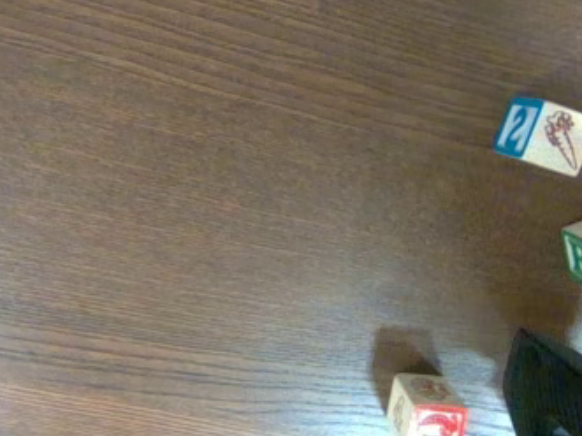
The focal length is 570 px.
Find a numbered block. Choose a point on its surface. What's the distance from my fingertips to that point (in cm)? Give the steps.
Where the fingertips would meet: at (233, 366), depth ≈ 9.5 cm
Numbered block: at (545, 136), depth ≈ 27.1 cm
Ahead = object depth - fingertip depth = 27.1 - 9.5 = 17.6 cm
Right of the fingertips ≈ 14.7 cm
Down from the fingertips ≈ -4.7 cm
Distance = sqrt(ahead^2 + right^2 + down^2) = sqrt(17.6^2 + 14.7^2 + (-4.7)^2) = 23.4 cm
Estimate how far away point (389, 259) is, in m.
0.308
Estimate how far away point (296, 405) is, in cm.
32.0
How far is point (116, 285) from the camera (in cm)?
30.1
